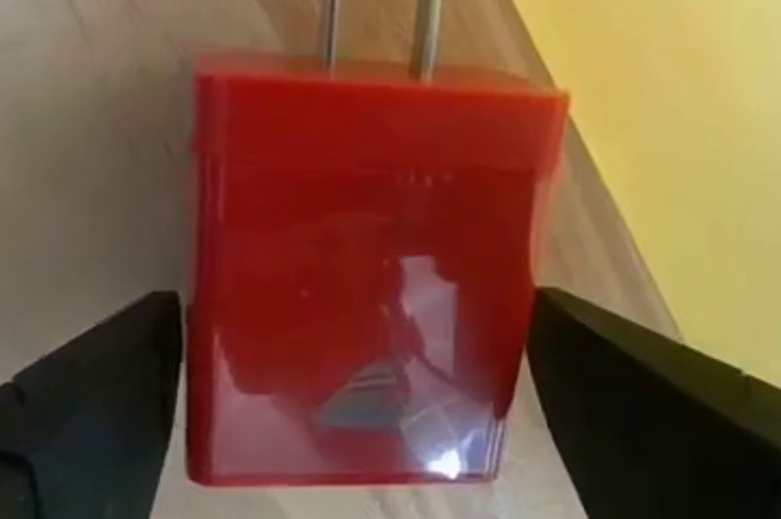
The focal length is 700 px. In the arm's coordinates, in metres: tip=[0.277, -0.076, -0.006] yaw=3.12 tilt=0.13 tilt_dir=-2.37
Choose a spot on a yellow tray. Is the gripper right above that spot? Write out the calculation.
Yellow tray: pixel (766, 63)
Spot straight below the gripper: (367, 313)
Error right in the picture ≈ 0.068 m
Error up in the picture ≈ 0.037 m
Picture right, in the arm's axes = (cos(yaw), sin(yaw)) = (cos(3.12), sin(3.12)) = (-1.000, 0.022)
Picture up, in the arm's axes = (-sin(yaw), cos(yaw)) = (-0.022, -1.000)
Move = error right × picture right + error up × picture up = 0.068 × (-1.000, 0.022) + 0.037 × (-0.022, -1.000) = (-0.069, -0.036) m
New position = tip + move = (0.277, -0.076) + (-0.069, -0.036) = (0.208, -0.112) m
Length of the move = √((-0.069)² + (-0.036)²) = 0.078 m
Lined up (within 0.02 m)? 0.078 ≥ 0.02, so no
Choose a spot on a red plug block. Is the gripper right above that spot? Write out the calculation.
Red plug block: pixel (368, 273)
Spot straight below the gripper: (367, 313)
Error right in the picture ≈ -0.004 m
Error up in the picture ≈ 0.016 m
Picture right, in the arm's axes = (cos(yaw), sin(yaw)) = (cos(3.12), sin(3.12)) = (-1.000, 0.022)
Picture up, in the arm's axes = (-sin(yaw), cos(yaw)) = (-0.022, -1.000)
Move = error right × picture right + error up × picture up = -0.004 × (-1.000, 0.022) + 0.016 × (-0.022, -1.000) = (0.004, -0.016) m
New position = tip + move = (0.277, -0.076) + (0.004, -0.016) = (0.281, -0.092) m
Length of the move = √(0.004² + (-0.016)²) = 0.016 m
Lined up (within 0.02 m)? 0.016 < 0.02, so yes
